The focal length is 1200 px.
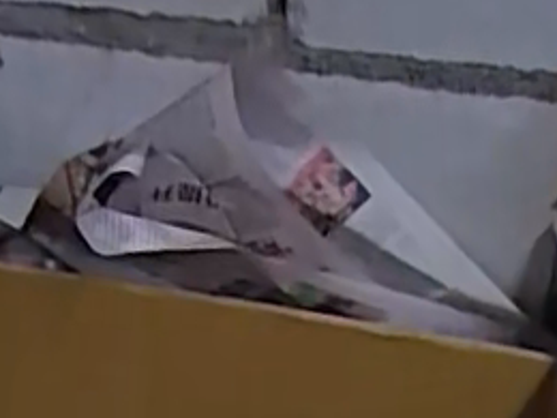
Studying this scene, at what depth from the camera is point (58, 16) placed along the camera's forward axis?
749 millimetres

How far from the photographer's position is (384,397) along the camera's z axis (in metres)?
0.729

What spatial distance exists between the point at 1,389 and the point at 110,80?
20.4cm

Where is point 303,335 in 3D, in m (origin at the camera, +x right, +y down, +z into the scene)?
(0.015, 0.075, 0.714)

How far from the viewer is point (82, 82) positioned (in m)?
0.736

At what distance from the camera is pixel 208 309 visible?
703 millimetres

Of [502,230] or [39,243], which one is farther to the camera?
[502,230]

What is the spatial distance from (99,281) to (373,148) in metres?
0.190

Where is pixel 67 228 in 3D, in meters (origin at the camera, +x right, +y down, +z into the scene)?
(-0.127, 0.012, 0.727)

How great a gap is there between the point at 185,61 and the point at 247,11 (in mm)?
85

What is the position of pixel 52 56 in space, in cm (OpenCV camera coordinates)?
(-13.8, -9.2, 74.1)

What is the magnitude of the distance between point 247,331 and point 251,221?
0.225 feet

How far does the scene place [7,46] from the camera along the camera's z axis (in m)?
0.737

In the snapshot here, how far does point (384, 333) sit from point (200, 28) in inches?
8.91

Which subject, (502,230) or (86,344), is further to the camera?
(502,230)

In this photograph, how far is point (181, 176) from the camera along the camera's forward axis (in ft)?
2.348

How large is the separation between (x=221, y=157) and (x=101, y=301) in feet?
0.360

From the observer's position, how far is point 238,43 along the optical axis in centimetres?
76.3

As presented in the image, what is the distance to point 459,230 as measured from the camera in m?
0.822

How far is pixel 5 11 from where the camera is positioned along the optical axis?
743mm
